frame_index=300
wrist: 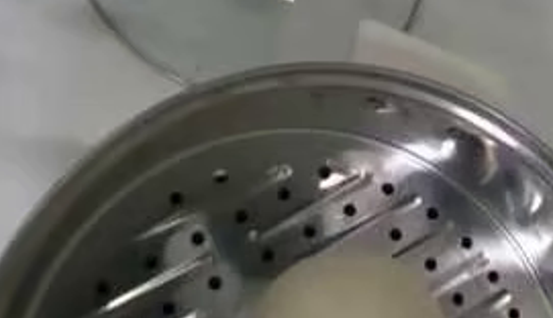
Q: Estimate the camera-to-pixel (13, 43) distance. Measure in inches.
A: 19.3in, roughly.
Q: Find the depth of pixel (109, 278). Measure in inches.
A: The depth is 12.3in.
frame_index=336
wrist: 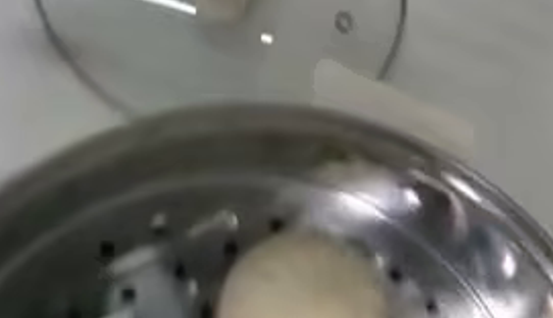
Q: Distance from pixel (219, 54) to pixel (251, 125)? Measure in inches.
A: Roughly 9.9in in a straight line.
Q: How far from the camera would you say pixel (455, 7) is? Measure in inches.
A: About 22.0in from the camera.
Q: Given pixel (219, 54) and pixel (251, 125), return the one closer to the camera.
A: Looks like pixel (251, 125).
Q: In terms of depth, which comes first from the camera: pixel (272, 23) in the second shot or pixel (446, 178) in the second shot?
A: Should be pixel (446, 178) in the second shot.
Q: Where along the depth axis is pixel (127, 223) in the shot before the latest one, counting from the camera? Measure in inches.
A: I'd say 12.5in.
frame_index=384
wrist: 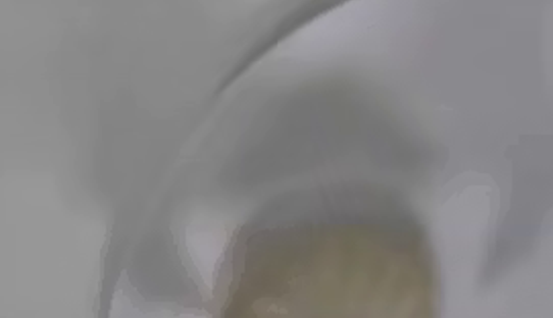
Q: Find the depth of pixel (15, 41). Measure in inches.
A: Approximately 10.8in.
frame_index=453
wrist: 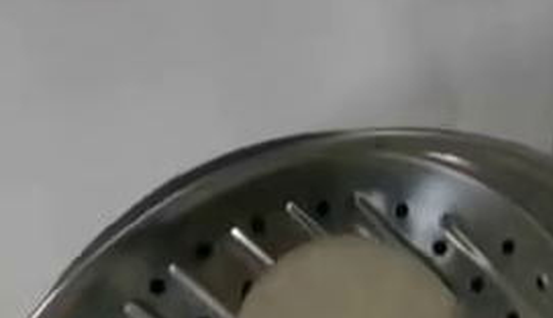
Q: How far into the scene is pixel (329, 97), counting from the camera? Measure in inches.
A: It's 17.0in away.
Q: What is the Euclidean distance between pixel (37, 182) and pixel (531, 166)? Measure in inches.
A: 11.3in or so.
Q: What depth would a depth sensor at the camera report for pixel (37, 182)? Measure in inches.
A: Close to 15.7in.
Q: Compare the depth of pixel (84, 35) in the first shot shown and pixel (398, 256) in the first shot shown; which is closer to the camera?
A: It's pixel (398, 256) in the first shot shown.
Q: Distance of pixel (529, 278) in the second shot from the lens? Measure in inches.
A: Its depth is about 10.5in.
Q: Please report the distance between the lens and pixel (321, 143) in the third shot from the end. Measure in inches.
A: It's about 10.9in away.
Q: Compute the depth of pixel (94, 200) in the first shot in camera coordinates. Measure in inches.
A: Close to 11.1in.
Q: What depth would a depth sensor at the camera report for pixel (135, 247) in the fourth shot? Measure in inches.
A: About 9.9in.
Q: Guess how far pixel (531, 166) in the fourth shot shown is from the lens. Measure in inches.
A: Somewhere near 8.8in.
